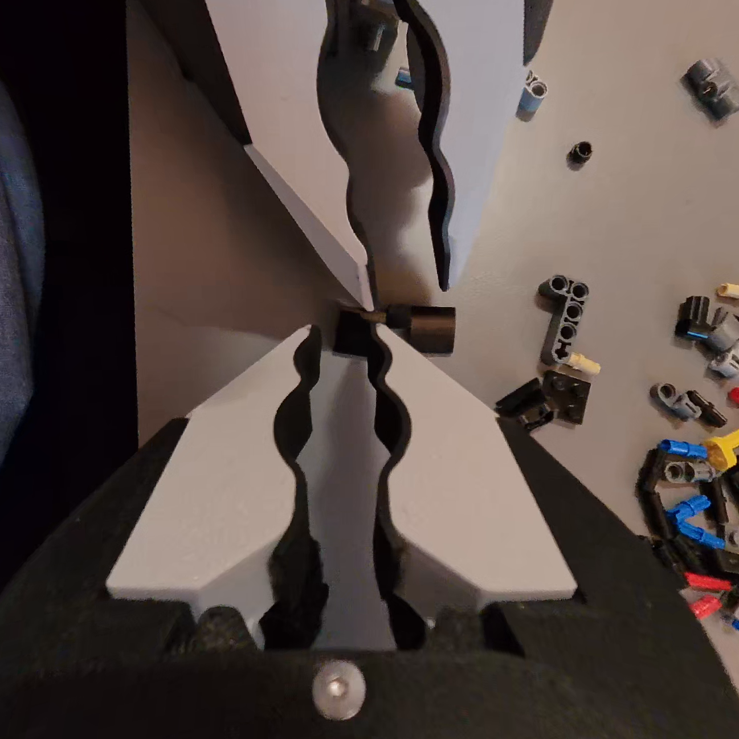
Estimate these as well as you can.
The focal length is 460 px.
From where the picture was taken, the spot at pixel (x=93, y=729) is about 4.4 cm away.
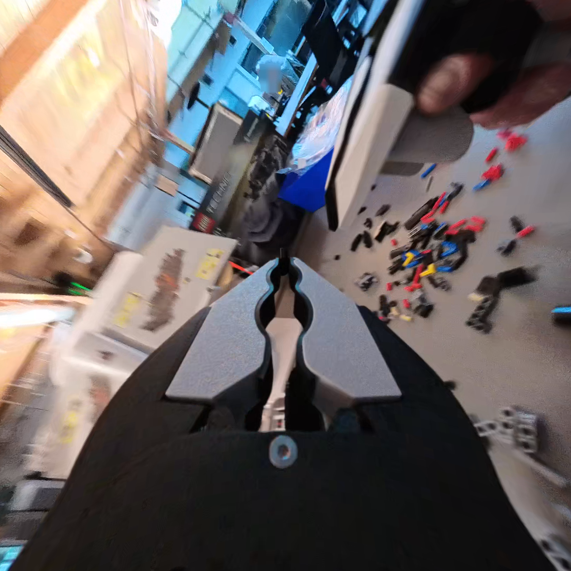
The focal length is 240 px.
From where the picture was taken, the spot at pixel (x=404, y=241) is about 32.2 cm away.
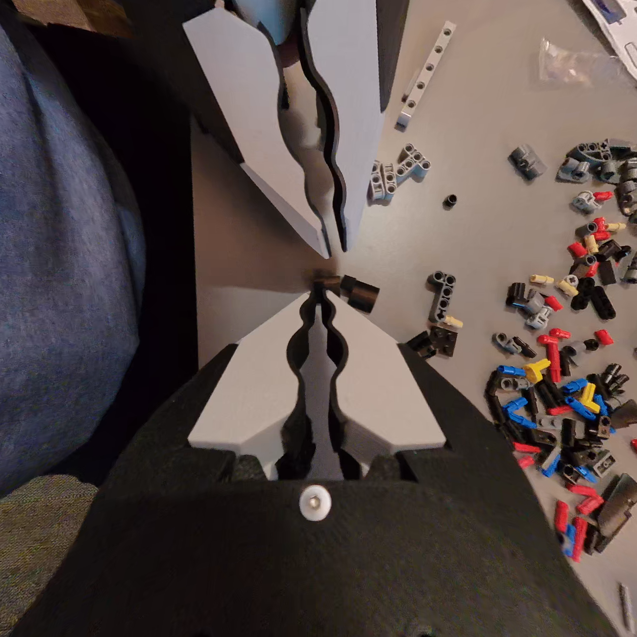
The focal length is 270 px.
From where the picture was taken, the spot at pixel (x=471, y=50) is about 19.7 cm away.
